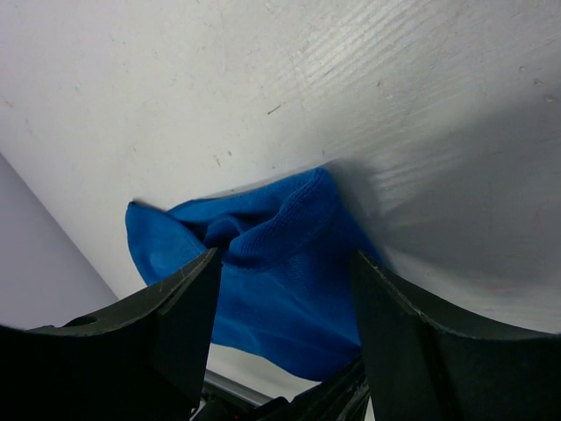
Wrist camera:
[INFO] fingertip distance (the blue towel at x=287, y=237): 1.3cm
